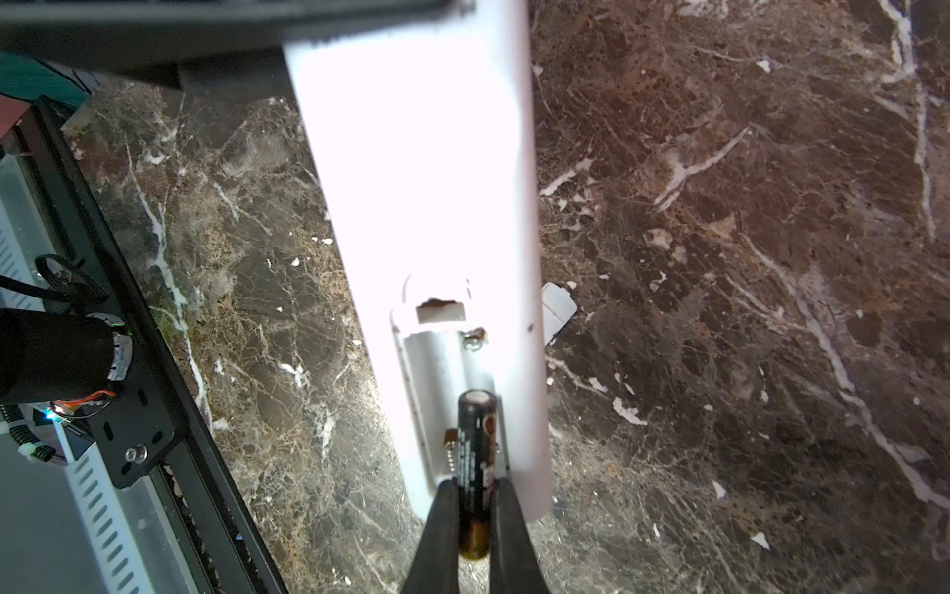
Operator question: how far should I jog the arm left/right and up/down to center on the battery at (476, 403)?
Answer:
0.2 cm to the right, 3.1 cm up
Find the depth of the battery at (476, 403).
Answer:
8.2 cm
